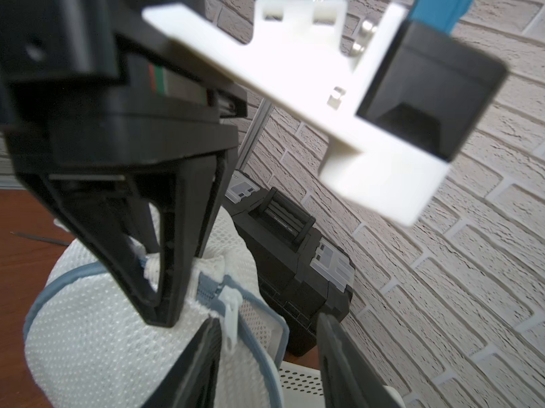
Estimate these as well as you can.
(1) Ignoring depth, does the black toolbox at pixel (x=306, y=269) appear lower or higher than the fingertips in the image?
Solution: Higher
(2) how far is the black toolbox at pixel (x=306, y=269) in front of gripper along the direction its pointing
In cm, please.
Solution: About 28.0 cm
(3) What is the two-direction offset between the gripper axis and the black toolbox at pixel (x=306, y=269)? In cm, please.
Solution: 6.6 cm right, 22.4 cm down
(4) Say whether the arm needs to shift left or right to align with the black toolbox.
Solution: Right
